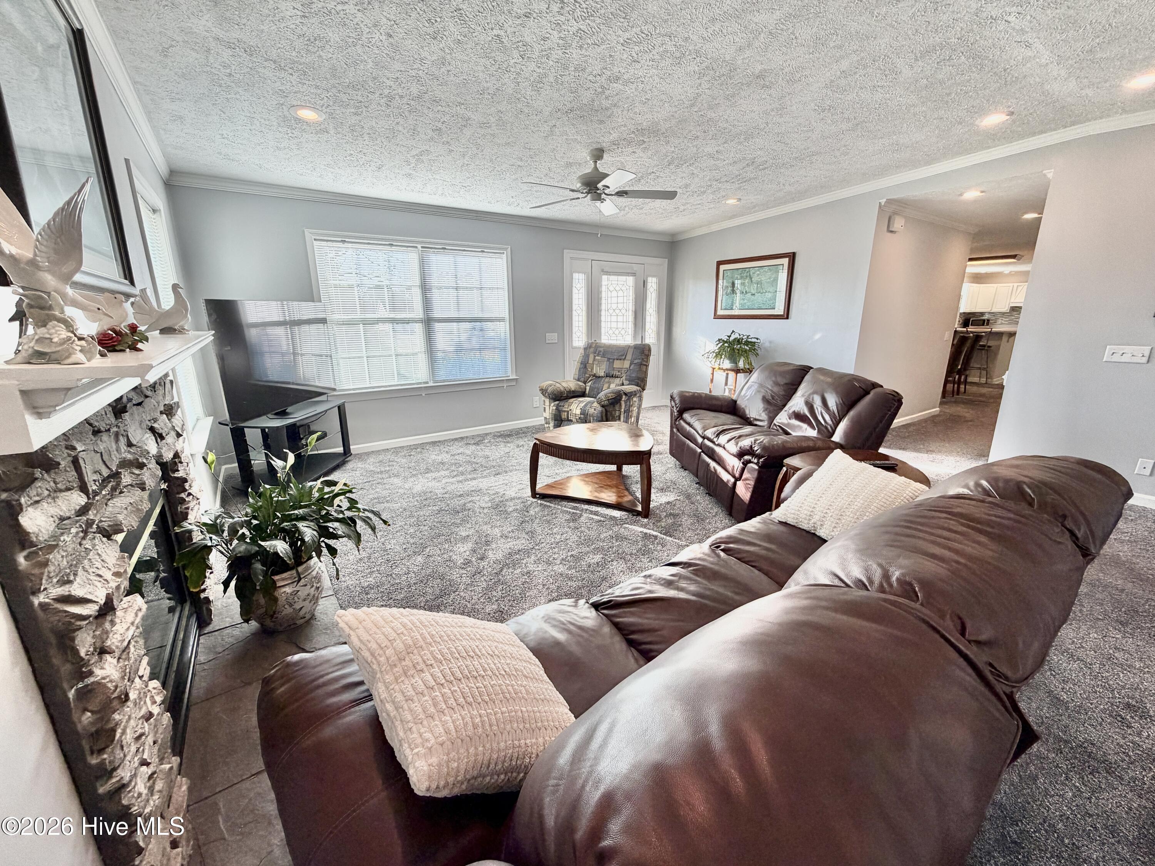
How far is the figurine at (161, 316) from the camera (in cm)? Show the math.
Opposite edges: (132, 307), (189, 307)
Physical size ≈ 22.0 cm
Apparent size = 189 − 132 = 57 px
Focal length ≈ 470 px
Depth = focal length × physical size ÷ apparent size = 470 × 22.0 ÷ 57 = 181.4 cm
